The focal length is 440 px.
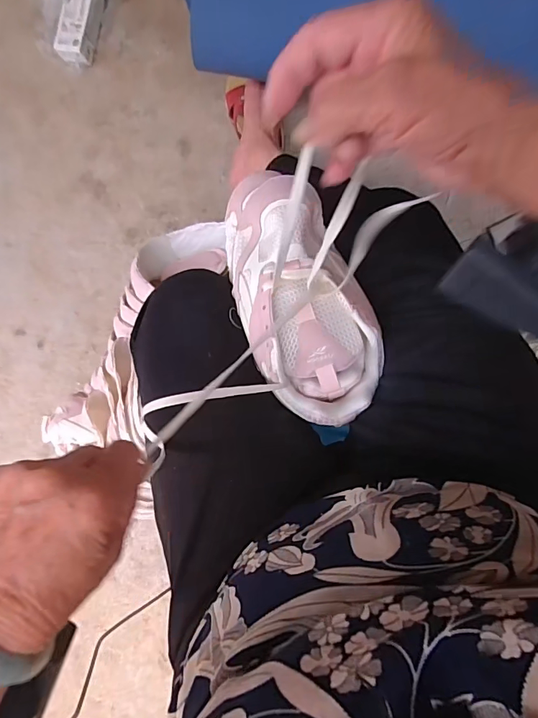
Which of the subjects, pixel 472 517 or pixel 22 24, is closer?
pixel 472 517

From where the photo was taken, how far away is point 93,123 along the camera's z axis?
31.90 inches

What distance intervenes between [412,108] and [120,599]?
897 millimetres

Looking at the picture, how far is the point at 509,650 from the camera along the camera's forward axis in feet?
0.602

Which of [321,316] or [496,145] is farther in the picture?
[321,316]

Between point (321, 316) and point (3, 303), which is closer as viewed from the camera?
point (321, 316)

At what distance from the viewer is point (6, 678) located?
0.616ft

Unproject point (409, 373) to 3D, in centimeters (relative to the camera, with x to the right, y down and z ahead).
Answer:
(12.5, 1.2, 39.4)

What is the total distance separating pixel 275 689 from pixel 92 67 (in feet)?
3.152

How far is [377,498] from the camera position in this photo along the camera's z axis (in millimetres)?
309

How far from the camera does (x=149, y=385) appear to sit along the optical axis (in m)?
0.427

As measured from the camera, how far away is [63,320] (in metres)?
0.824

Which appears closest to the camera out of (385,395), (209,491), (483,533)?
(483,533)

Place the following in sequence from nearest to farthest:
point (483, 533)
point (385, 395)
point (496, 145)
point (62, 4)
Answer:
point (496, 145) → point (483, 533) → point (385, 395) → point (62, 4)

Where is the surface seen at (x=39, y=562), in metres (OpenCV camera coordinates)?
(-0.100, 0.089, 0.195)

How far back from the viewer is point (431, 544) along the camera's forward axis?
26.4 centimetres

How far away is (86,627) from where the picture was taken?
0.802m

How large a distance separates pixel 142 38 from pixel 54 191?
0.315m

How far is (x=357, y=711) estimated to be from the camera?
0.606ft

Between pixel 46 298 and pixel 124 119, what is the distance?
35.8 cm

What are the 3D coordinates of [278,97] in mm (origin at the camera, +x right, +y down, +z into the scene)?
(5, -128, 217)

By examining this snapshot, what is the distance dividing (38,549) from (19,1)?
1.038 m

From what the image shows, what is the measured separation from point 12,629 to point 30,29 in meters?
1.016
